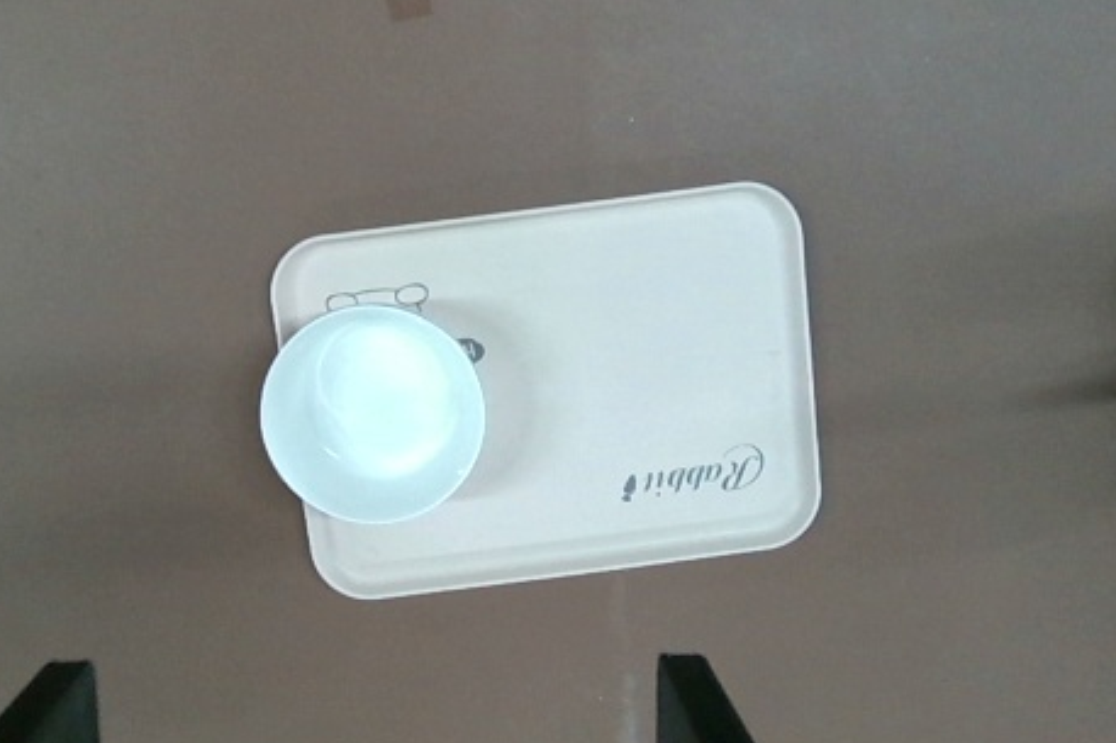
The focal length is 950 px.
**I'm wondering whether the white bowl is less wide than 5 cm. Answer in JSON.**
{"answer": false}

**Looking at this photo, what's the depth of the white bowl? I need it in cm. Answer in JSON.**
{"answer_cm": 54.2}

